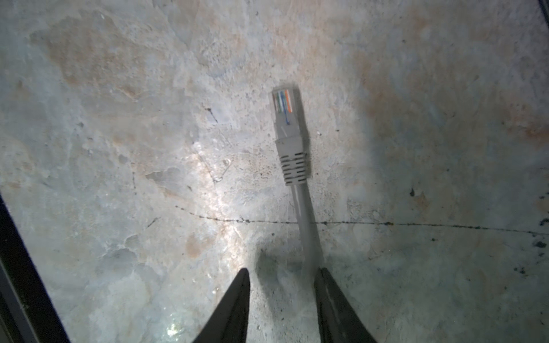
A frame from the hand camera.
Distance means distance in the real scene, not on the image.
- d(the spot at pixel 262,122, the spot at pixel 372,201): 68 millimetres
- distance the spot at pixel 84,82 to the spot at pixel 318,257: 152 millimetres
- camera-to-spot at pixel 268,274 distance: 107 millimetres
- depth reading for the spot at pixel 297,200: 103 millimetres
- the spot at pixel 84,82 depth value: 102 millimetres
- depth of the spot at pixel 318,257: 105 millimetres
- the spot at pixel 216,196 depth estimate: 104 millimetres
